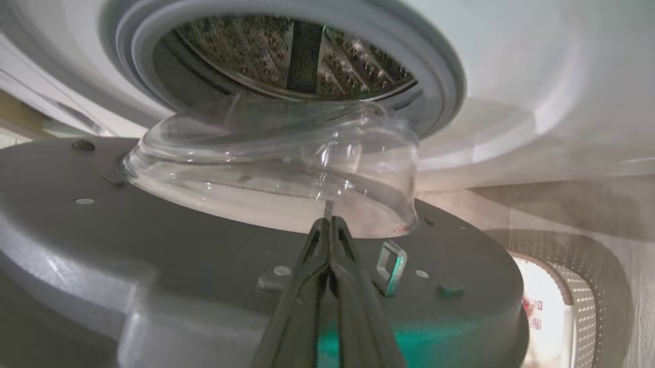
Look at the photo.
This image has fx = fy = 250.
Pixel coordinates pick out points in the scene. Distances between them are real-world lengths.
The spot at (453, 63) and the spot at (567, 19) are 6 cm apart.
From the viewpoint of this photo, the spot at (567, 19) is 12 cm away.
Given the spot at (414, 15) and the spot at (133, 37), the farther one from the lens is the spot at (133, 37).
distance from the spot at (536, 192) to the spot at (414, 15) is roughly 52 cm
The depth offset of the spot at (90, 89) relative to the spot at (453, 63) is 8 cm.
The Euclidean distance from the spot at (552, 227) to the spot at (90, 89) measures 72 cm.
The depth of the spot at (536, 192) is 49 cm.
